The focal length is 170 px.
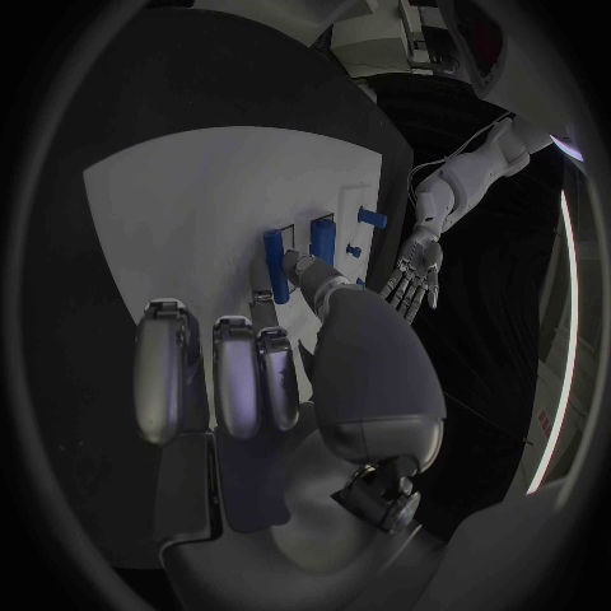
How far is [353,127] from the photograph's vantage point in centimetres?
18.2

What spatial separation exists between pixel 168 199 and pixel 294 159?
11.1 cm

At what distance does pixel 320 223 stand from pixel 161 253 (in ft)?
0.442

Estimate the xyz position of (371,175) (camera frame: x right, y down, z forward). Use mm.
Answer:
(124, -184, 256)

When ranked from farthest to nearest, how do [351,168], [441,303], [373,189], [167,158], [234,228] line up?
[441,303], [373,189], [351,168], [234,228], [167,158]

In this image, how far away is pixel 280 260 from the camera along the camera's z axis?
0.453 ft

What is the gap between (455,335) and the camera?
657 mm

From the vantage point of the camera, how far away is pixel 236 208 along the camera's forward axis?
0.114 m

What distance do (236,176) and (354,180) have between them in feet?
0.612

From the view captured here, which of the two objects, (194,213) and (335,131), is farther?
(335,131)

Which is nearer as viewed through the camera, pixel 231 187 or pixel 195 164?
pixel 195 164

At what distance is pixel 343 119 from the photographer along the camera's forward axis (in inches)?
6.42

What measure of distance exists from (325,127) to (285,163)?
71 millimetres

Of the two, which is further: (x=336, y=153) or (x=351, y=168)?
(x=351, y=168)

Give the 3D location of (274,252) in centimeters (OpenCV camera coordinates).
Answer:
(-2.1, -3.3, 13.4)

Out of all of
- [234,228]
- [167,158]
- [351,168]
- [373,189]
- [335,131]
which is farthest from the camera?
[373,189]

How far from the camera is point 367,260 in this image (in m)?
0.363

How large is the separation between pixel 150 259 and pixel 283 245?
0.104 metres

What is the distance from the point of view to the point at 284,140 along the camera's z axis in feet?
0.401

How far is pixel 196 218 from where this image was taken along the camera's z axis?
95mm

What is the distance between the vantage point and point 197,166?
3.28 inches

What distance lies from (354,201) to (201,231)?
0.710ft

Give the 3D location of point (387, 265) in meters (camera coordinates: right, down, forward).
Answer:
(0.311, -0.114, 0.563)
